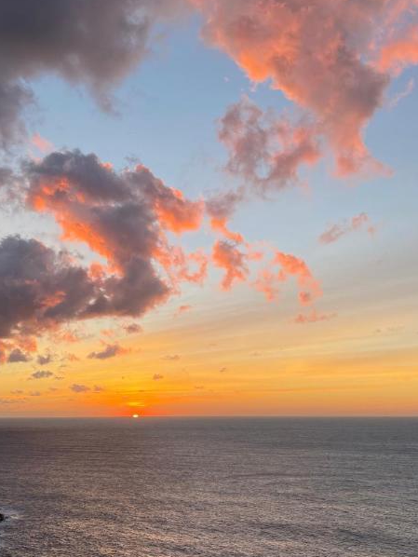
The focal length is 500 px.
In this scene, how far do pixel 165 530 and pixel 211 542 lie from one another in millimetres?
10612

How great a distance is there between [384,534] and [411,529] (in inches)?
233

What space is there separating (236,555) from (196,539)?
30.9 ft

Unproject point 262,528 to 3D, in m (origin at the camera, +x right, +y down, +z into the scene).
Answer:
(8.46, 40.29, 80.56)

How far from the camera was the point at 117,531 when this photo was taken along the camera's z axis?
7849 cm

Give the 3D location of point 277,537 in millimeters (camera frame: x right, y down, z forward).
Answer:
(10124, 39009, 75354)

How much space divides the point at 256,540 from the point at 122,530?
21.7m

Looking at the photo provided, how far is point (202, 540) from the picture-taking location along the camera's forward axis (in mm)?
73247

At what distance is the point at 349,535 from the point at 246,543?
1694cm

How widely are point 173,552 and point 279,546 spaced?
601 inches

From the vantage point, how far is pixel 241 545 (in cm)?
7101

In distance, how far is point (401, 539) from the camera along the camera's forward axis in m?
74.7

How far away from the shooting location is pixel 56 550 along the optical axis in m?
67.6

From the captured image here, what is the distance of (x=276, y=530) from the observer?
261 ft

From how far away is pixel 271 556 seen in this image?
6644cm

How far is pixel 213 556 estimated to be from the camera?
6578 centimetres

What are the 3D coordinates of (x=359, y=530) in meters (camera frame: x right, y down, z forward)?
(23.60, 39.93, 80.31)

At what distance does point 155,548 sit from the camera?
69587 mm
